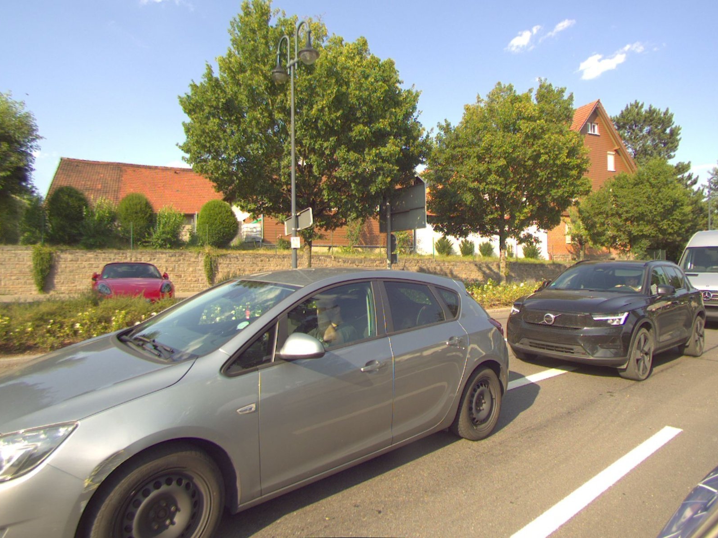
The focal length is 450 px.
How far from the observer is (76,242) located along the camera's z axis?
20495 millimetres

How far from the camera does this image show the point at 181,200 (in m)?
38.0

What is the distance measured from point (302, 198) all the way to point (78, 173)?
33335 millimetres

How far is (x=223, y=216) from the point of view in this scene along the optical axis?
22.4 metres

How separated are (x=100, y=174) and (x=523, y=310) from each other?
41.4 meters

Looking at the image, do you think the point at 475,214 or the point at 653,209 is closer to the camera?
the point at 475,214

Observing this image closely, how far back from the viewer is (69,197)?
1989 centimetres

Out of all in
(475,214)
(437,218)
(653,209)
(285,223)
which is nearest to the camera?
(285,223)

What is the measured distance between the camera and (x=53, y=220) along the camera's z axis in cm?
1955

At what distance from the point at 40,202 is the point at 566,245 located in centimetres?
3422

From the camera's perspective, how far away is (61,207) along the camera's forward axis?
19635 millimetres

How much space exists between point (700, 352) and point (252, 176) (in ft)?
35.1

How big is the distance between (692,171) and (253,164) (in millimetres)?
39937

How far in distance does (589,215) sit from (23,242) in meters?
28.1

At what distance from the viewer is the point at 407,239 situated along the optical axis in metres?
29.0

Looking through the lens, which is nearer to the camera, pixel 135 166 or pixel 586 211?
pixel 586 211

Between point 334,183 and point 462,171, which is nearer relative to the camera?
point 334,183

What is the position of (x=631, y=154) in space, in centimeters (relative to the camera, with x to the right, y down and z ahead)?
(2281, -922, 3749)

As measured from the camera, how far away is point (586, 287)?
696cm

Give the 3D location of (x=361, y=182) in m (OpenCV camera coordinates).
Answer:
(0.08, -2.31, 12.34)

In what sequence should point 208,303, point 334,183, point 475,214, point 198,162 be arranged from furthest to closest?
point 475,214 → point 334,183 → point 198,162 → point 208,303

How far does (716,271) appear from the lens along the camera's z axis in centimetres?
1142

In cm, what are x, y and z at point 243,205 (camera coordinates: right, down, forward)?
(-354, -187, 1359)
